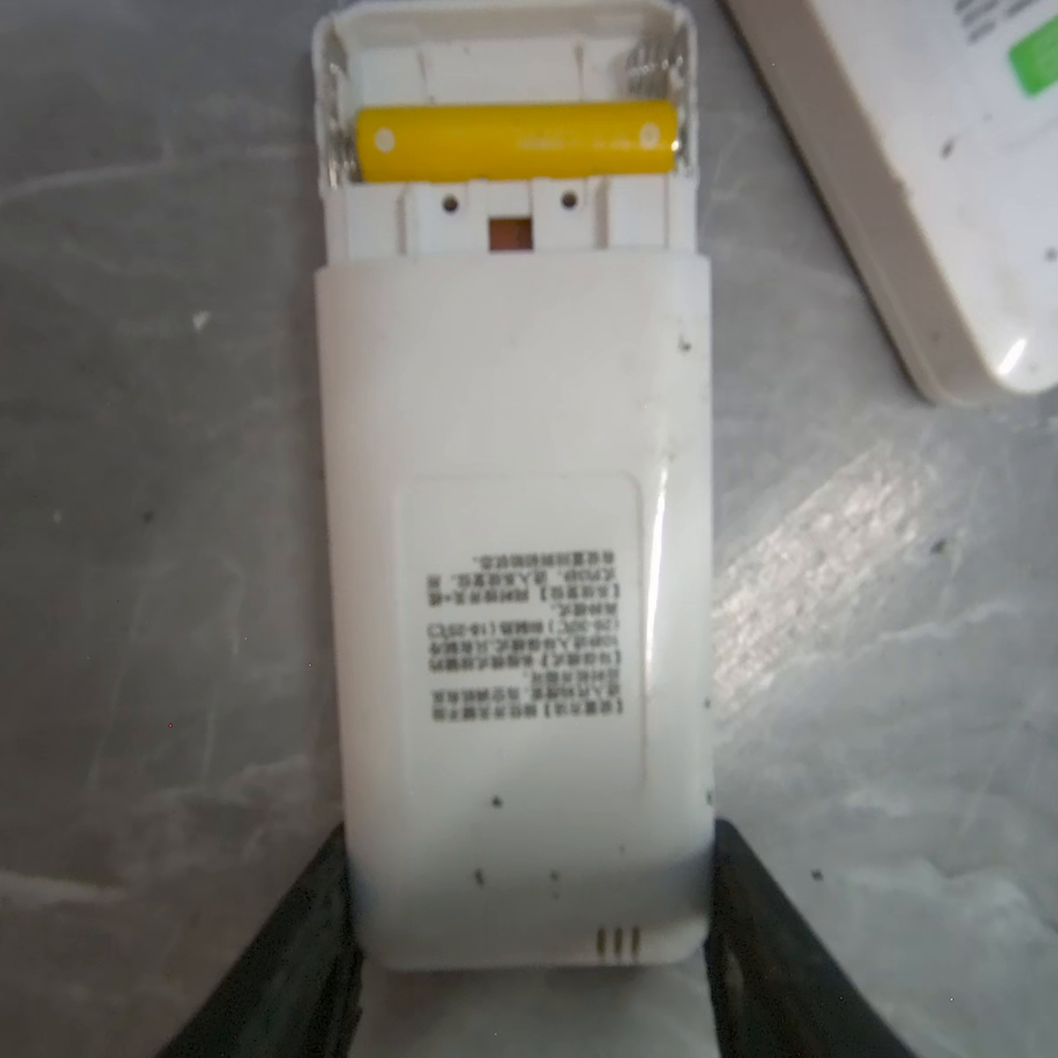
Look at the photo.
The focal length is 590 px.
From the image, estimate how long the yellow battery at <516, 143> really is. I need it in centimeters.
4.3 centimeters
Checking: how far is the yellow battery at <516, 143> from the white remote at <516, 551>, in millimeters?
51 millimeters
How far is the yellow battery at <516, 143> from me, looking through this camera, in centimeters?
7.9 centimeters
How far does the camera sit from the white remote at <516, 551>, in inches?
3.1 inches
